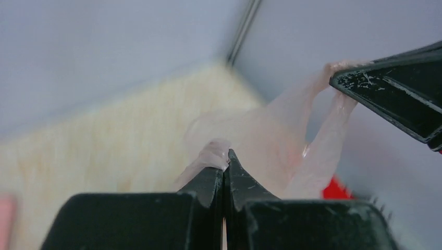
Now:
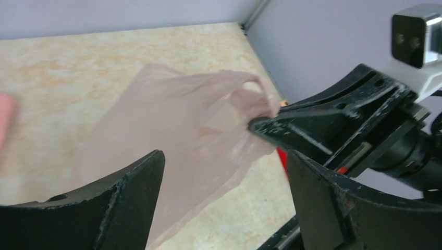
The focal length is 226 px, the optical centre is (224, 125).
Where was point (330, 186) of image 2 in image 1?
on the gripper
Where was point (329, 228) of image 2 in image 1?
on the gripper
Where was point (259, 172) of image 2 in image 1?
hidden
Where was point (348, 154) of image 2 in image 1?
moved
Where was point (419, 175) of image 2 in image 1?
out of view
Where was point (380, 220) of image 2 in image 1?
on the gripper
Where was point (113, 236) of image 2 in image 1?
on the gripper
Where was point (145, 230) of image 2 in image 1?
on the gripper
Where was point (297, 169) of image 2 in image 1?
on the gripper
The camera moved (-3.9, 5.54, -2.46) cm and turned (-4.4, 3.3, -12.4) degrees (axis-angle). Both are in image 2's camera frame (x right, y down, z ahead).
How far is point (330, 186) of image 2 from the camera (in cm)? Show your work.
Same point in image 1: it moves with the camera, so can't triangulate
Depth by eye ≈ 9.0 cm
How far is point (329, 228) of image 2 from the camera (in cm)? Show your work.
Same point in image 1: it moves with the camera, so can't triangulate
Depth by eye ≈ 8.7 cm
